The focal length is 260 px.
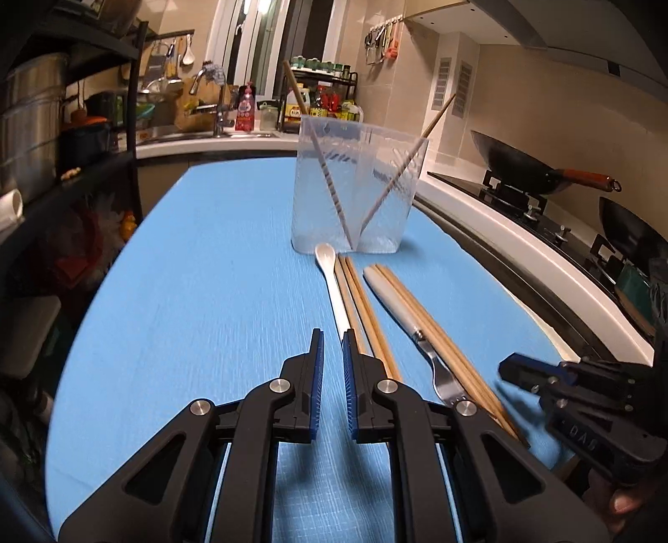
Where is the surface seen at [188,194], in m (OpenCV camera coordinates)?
(-0.274, -0.145, 0.412)

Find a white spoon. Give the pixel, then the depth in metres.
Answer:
(331,284), 0.245 metres

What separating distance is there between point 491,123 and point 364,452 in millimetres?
1245

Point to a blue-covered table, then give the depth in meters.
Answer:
(200, 259), 0.255 meters

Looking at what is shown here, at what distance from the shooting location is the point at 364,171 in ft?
0.87

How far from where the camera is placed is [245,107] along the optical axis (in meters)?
1.09

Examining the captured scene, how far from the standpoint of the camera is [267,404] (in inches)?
2.66

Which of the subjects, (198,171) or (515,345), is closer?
(515,345)

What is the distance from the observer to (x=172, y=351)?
155 millimetres

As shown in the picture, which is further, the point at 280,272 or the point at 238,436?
the point at 280,272

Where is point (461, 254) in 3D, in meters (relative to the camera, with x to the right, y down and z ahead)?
(0.199, -0.027, 0.365)

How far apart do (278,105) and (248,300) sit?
4.605 ft

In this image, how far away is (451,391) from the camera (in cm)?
16.1

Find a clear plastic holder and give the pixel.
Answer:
(358, 188)

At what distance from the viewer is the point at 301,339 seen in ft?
0.63

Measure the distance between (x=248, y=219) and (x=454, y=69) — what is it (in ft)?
3.80

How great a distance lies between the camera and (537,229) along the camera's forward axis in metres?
0.40

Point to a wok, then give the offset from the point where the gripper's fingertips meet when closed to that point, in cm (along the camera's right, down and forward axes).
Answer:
(526, 166), offset (46.1, -28.7, 32.1)

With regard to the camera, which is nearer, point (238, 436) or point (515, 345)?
point (238, 436)

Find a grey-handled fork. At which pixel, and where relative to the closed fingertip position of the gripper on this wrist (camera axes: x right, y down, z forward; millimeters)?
[407,317], offset (63, 4, 83)

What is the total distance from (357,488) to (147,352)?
16.8cm

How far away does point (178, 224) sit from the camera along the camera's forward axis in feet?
1.03
